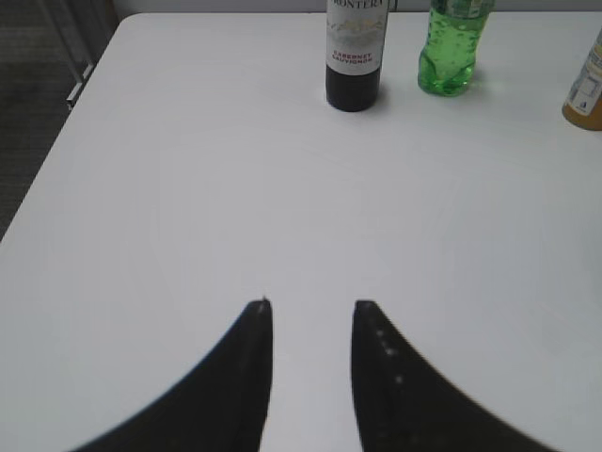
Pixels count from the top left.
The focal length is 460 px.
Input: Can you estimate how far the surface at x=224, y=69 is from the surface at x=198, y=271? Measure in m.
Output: about 0.321m
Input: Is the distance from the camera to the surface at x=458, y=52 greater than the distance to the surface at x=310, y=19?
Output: no
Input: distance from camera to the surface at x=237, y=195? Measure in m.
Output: about 0.469m
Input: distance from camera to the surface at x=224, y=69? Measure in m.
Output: about 0.619m
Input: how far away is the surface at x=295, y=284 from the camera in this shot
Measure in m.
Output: about 0.398m
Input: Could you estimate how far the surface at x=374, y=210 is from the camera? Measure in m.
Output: about 0.446m
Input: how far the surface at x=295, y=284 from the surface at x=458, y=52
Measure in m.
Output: about 0.325m
